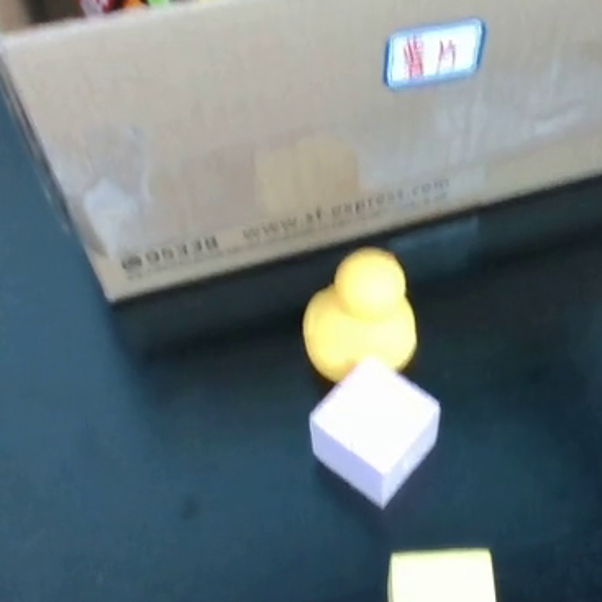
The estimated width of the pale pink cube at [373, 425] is two inches.
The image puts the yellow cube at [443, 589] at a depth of fourteen inches.
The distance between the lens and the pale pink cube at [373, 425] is fifteen inches.
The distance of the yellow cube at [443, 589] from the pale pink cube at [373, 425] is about three inches.
